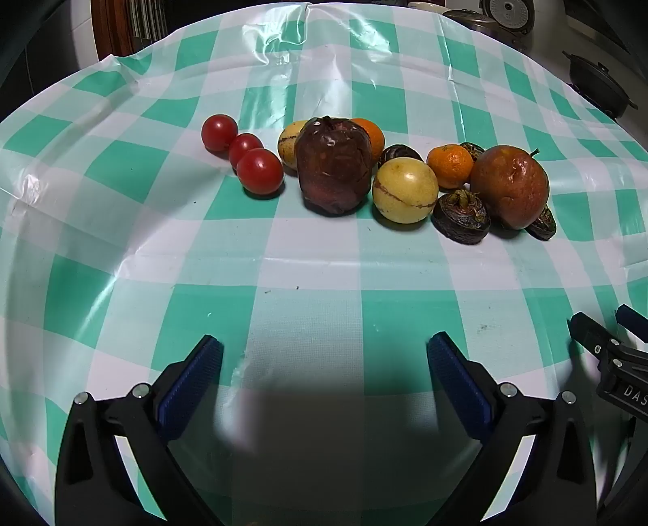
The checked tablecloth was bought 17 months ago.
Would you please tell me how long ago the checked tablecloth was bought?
17 months ago
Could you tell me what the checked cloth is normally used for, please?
Covering and protecting a table
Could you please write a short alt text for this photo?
Fresh and shrivelled fruits sit with small red tomatoes on a checked tablecloth, in front of a pair of black robot grippers.
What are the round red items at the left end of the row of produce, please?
Cherry tomatoes
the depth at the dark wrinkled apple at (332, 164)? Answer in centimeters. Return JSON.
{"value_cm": 13}
